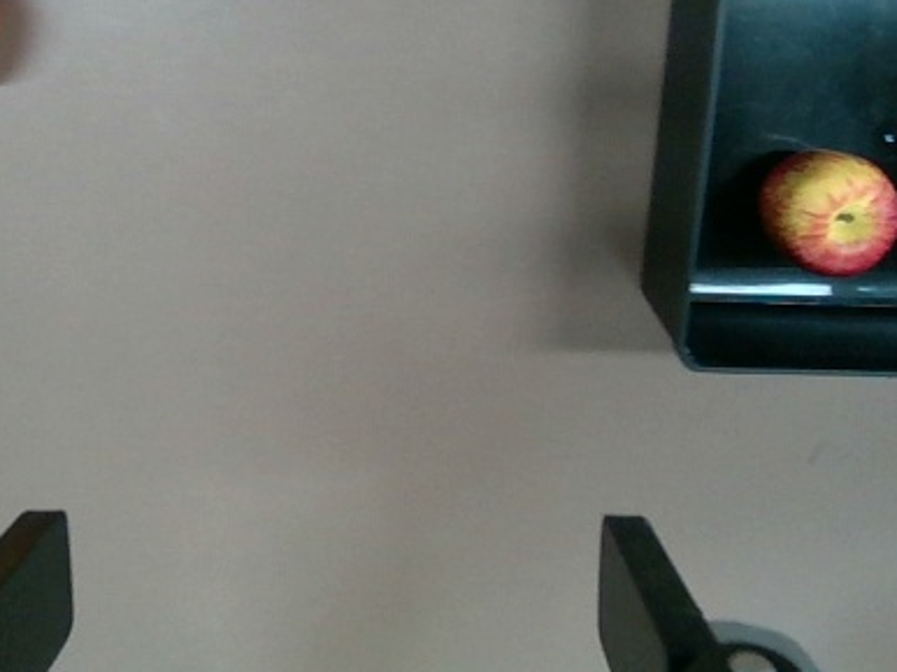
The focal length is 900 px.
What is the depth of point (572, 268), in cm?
59.1
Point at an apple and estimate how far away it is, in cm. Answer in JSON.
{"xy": [830, 205], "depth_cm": 51.5}
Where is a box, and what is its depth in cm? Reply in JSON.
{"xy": [809, 24], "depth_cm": 56.0}
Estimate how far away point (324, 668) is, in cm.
65.3
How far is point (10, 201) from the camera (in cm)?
56.9
